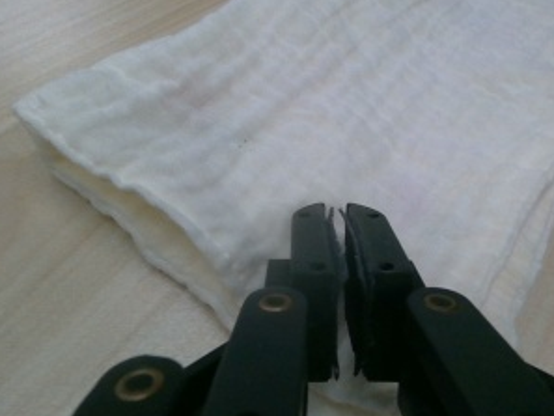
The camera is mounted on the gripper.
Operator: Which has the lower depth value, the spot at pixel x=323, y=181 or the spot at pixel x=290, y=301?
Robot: The spot at pixel x=290, y=301.
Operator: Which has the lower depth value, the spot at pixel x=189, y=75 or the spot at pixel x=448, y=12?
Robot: The spot at pixel x=189, y=75.
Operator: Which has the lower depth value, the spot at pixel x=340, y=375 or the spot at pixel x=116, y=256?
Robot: The spot at pixel x=340, y=375.
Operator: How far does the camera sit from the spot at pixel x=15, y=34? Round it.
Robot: 14 centimetres.
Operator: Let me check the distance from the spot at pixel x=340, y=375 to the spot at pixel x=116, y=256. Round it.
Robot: 6 centimetres.
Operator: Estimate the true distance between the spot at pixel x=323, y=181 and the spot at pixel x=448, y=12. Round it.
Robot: 12 centimetres.
